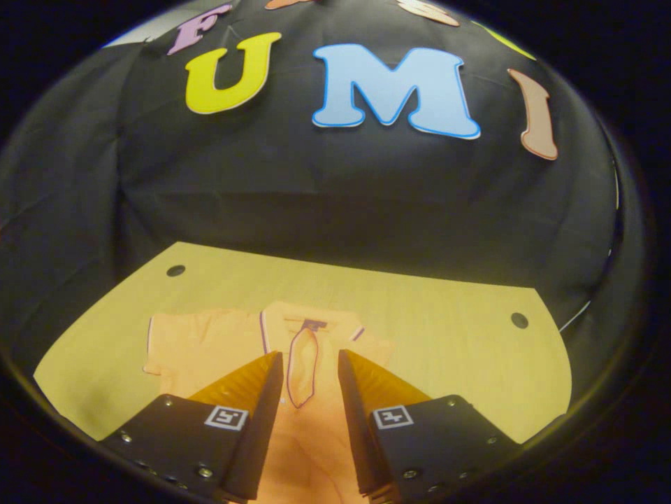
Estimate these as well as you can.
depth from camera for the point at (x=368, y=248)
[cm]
approximately 51.9 cm
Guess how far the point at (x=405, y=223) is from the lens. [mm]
approximately 476 mm
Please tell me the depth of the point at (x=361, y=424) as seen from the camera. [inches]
approximately 2.5 in
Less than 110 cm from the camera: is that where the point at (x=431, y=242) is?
yes
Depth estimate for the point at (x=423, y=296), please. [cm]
approximately 45.8 cm
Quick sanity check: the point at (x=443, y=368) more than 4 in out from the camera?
yes
